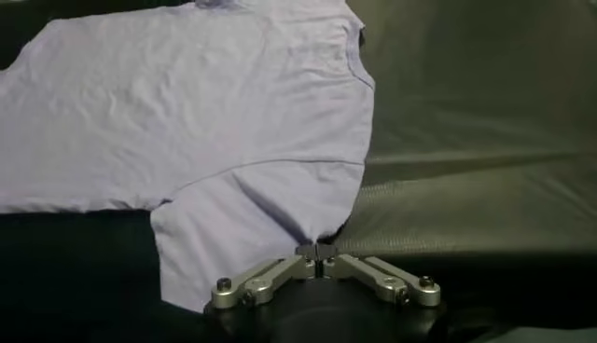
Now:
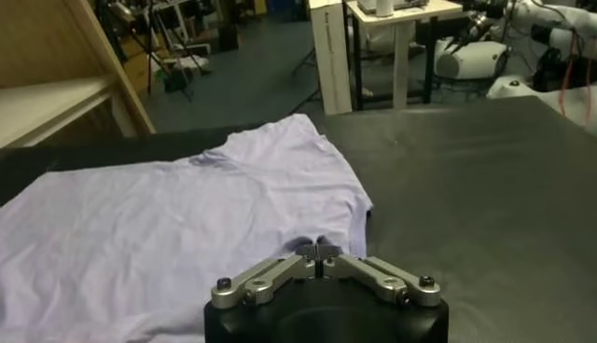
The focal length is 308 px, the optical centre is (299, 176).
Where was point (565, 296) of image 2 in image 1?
[503, 109]
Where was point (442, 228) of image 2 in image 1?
[423, 78]
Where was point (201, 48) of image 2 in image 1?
out of view
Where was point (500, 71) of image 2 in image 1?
out of view
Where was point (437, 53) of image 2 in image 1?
out of view
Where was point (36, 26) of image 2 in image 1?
out of view
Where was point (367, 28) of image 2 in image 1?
out of view
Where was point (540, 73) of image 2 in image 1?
out of view
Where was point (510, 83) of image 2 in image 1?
out of view
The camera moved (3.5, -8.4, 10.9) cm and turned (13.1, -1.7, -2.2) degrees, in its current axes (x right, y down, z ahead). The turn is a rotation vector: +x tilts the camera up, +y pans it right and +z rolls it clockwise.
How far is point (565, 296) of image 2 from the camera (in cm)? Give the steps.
Match in image 1: (503, 109)
Lens distortion: small
Without the rotation = (503, 109) rotated by (-13.1, 1.7, 2.2) degrees = (513, 188)
Disparity in y = 188 - 296 = -108 px
Pixels from centre = 188 - 176 = 12 px
Depth = (focal length * move down - pixels from centre * move ahead) / disparity = (308 * (-8.4) - 12 * 10.9) / (-108) = (-2587.2 - 130.8) / (-108) = -2718 / (-108) = 25.2 cm
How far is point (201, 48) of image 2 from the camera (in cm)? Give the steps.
Match in image 1: out of view, so can't triangulate
Depth by eye ~ 486.4 cm
